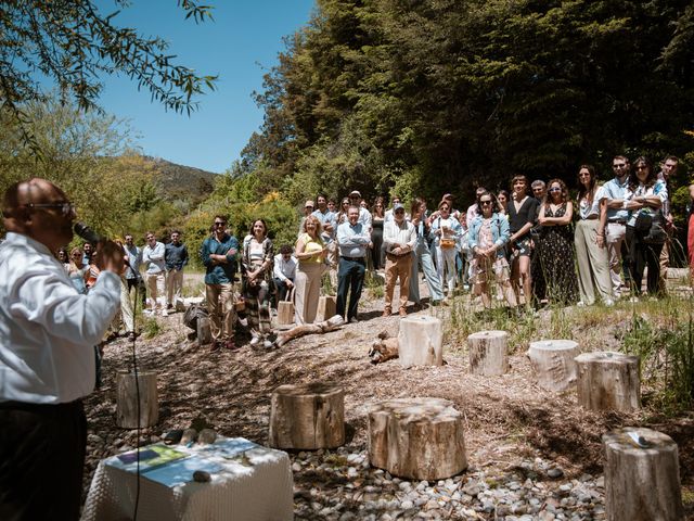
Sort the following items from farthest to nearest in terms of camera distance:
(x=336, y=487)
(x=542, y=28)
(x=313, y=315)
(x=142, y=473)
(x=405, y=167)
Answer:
(x=405, y=167) > (x=542, y=28) > (x=313, y=315) > (x=336, y=487) > (x=142, y=473)

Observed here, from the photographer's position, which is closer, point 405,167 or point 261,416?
point 261,416

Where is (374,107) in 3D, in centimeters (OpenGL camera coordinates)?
(117, 645, -2558)

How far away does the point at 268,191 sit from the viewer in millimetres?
38188

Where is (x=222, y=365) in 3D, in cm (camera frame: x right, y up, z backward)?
(-182, -153, -885)

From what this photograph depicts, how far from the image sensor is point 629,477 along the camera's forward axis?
3.36m

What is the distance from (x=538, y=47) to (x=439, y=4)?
3766 mm

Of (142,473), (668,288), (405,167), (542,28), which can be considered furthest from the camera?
(405,167)

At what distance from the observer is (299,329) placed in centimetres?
935

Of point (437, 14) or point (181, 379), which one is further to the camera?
point (437, 14)

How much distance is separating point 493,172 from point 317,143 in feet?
54.9

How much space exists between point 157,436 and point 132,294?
8388 mm

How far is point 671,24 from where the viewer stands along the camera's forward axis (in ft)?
52.1

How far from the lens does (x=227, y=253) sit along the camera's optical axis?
9.36 m

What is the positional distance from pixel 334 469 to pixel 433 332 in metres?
2.30

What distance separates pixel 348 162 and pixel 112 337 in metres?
17.4

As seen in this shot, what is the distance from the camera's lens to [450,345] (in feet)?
23.8

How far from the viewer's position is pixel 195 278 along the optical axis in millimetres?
20875

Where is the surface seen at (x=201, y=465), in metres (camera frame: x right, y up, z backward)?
(-0.80, -1.12, -3.31)

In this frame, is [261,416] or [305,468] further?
[261,416]

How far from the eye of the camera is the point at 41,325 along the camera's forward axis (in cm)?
216

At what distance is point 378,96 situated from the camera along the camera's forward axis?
27891mm

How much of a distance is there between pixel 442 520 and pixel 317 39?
108 feet
